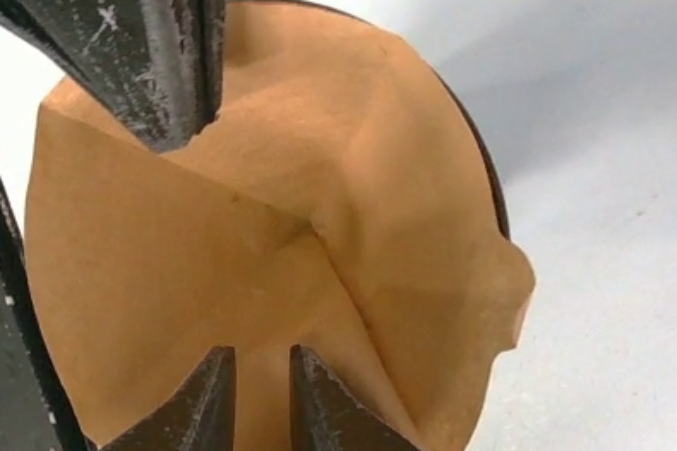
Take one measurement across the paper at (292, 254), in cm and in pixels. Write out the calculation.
Real size ≈ 10.0 cm
Endpoints: (54, 358), (485, 171)
Size in the image = √((485 − 54)² + (358 − 171)²) = 470 px
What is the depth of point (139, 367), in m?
0.160
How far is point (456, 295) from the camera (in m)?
0.126
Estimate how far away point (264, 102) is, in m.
0.154
